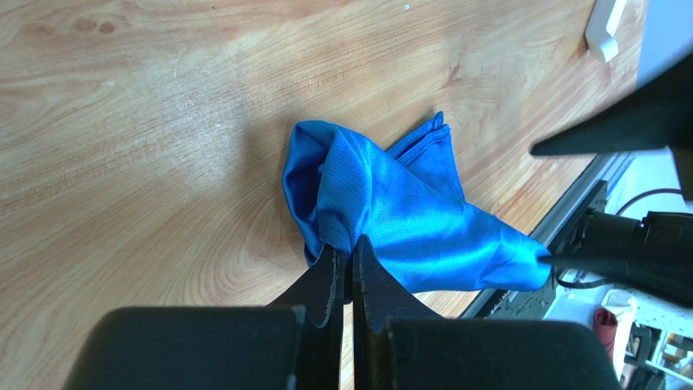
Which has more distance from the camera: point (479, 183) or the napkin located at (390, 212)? point (479, 183)
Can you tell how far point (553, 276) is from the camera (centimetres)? 45.6
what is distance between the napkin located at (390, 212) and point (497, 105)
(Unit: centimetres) 16.9
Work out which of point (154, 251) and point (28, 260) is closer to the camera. point (28, 260)
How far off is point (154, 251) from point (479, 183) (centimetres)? 23.9
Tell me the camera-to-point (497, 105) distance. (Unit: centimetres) 28.0
